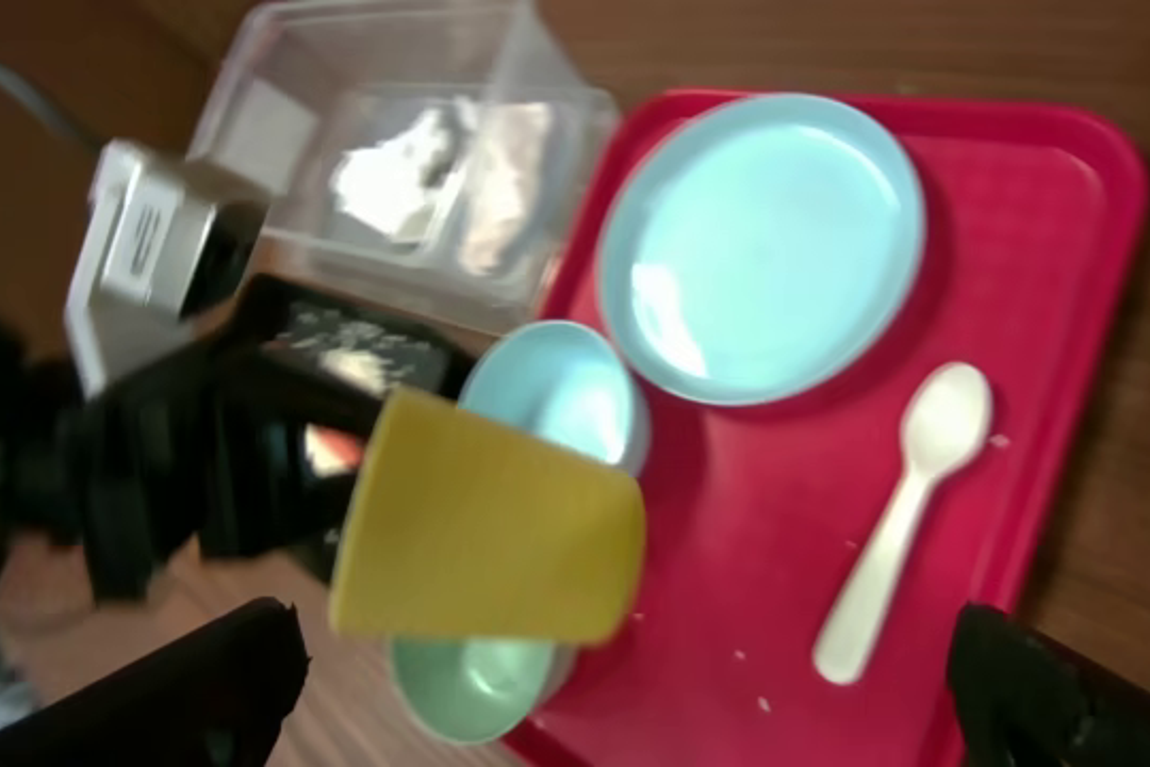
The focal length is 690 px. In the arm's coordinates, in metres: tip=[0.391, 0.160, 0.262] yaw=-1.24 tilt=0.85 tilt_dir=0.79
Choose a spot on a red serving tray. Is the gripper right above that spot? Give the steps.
Red serving tray: at (701, 693)
Spot straight below the gripper: (881, 615)
Gap right in the image: about -0.093 m
Gap up in the image: about -0.039 m
Image right, in the arm's axes = (cos(yaw), sin(yaw)) = (cos(-1.24), sin(-1.24)) = (0.325, -0.946)
Image up, in the arm's axes = (-sin(yaw), cos(yaw)) = (0.946, 0.325)
Move = gap right * image right + gap up * image up = -0.093 * (0.325, -0.946) + (-0.039) * (0.946, 0.325) = (-0.067, 0.075) m
Target = tip + move = (0.391, 0.160) + (-0.067, 0.075) = (0.324, 0.235) m
Distance to move = sqrt((-0.067)^2 + 0.075^2) = 0.101 m
Lined up (within 0.02 m)? 0.101 >= 0.02, so no
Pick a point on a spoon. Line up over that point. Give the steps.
Spoon: at (948, 416)
Spot straight below the gripper: (881, 615)
Gap right in the image: about 0.040 m
Gap up in the image: about 0.088 m
Image right, in the arm's axes = (cos(yaw), sin(yaw)) = (cos(-1.24), sin(-1.24)) = (0.325, -0.946)
Image up, in the arm's axes = (-sin(yaw), cos(yaw)) = (0.946, 0.325)
Move = gap right * image right + gap up * image up = 0.040 * (0.325, -0.946) + 0.088 * (0.946, 0.325) = (0.096, -0.009) m
Target = tip + move = (0.391, 0.160) + (0.096, -0.009) = (0.487, 0.151) m
Distance to move = sqrt(0.096^2 + (-0.009)^2) = 0.096 m
Lined up before moving (within 0.02 m)? 0.096 >= 0.02, so no
